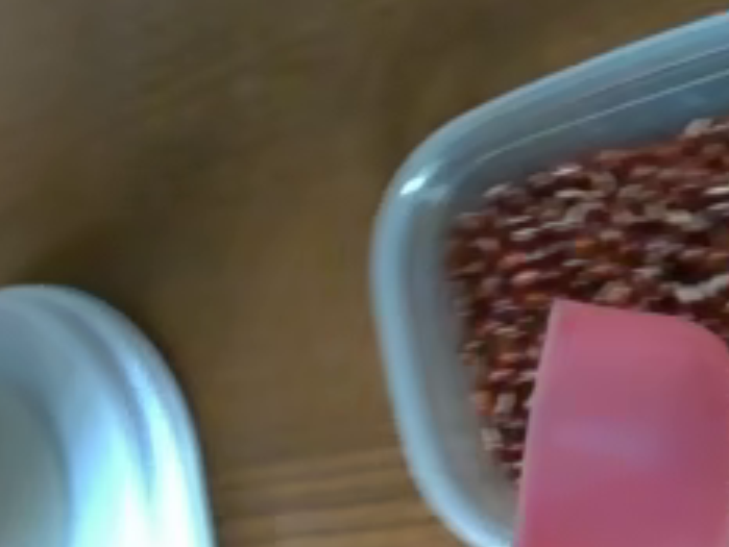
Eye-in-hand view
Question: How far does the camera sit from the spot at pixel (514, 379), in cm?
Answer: 26.4 cm

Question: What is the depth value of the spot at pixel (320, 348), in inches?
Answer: 14.3 in

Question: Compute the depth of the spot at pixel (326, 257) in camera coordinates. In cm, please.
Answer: 36.4 cm

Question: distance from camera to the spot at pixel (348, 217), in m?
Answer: 0.359 m

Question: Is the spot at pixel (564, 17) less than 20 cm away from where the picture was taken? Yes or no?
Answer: no

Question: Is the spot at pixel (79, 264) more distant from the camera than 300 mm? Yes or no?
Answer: yes

